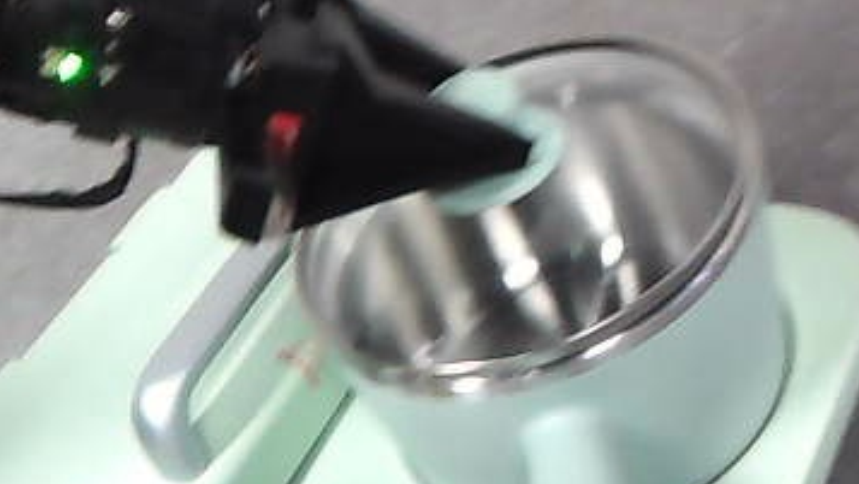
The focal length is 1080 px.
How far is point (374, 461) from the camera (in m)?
0.434
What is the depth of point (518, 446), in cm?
33.9
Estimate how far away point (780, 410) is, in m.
0.372
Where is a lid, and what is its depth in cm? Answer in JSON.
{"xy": [480, 285], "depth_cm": 39.0}
